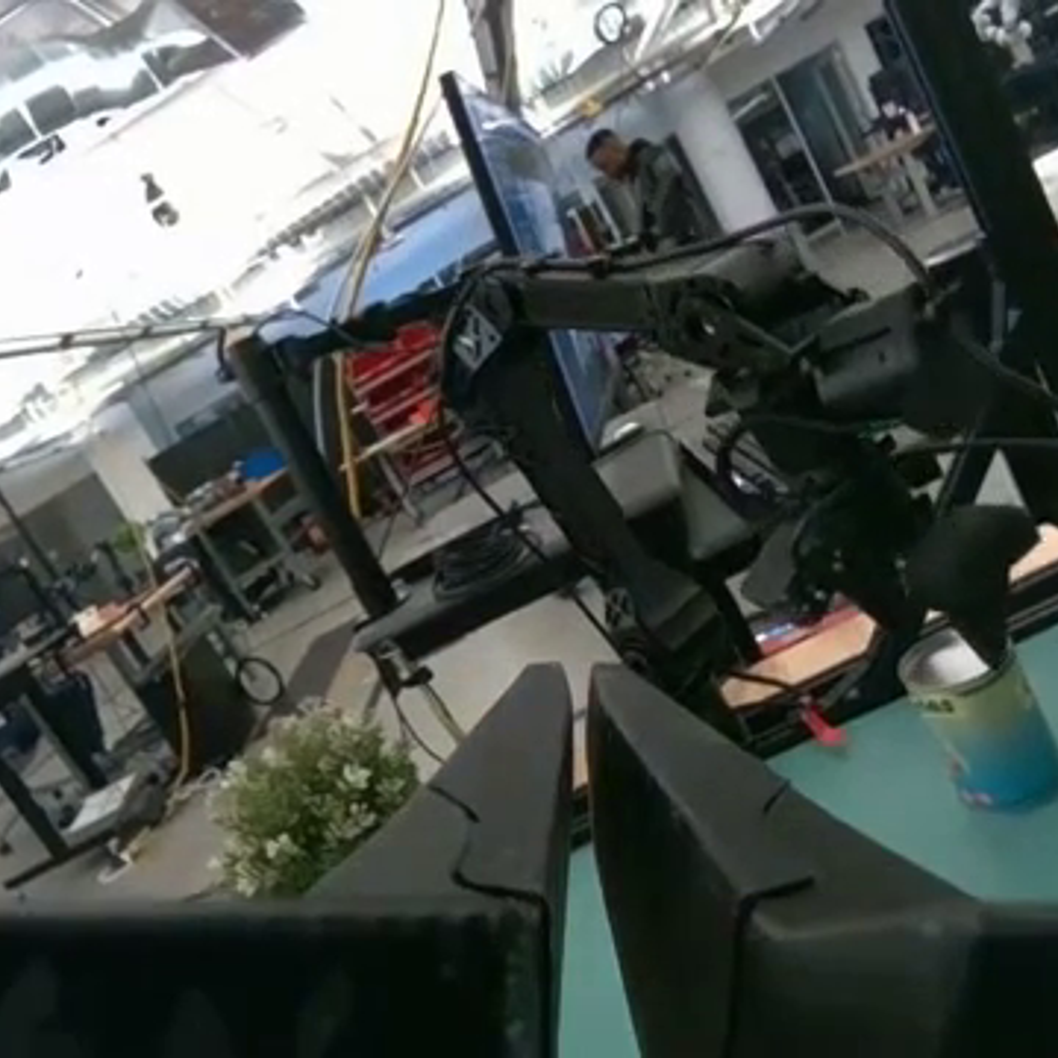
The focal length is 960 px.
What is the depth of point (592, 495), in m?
0.743
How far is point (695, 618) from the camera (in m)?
0.744
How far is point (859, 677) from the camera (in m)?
0.761
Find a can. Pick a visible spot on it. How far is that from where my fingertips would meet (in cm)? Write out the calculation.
Where the fingertips would meet: at (579, 705), depth ≈ 11.0 cm
Can: at (983, 721), depth ≈ 56.5 cm
Ahead = object depth − fingertip depth = 56.5 − 11.0 = 45.5 cm
Right of the fingertips ≈ 28.4 cm
Down from the fingertips ≈ 9.0 cm
Total distance = √(ahead² + right² + down²) = √(45.5² + 28.4² + 9.0²) = 54.4 cm
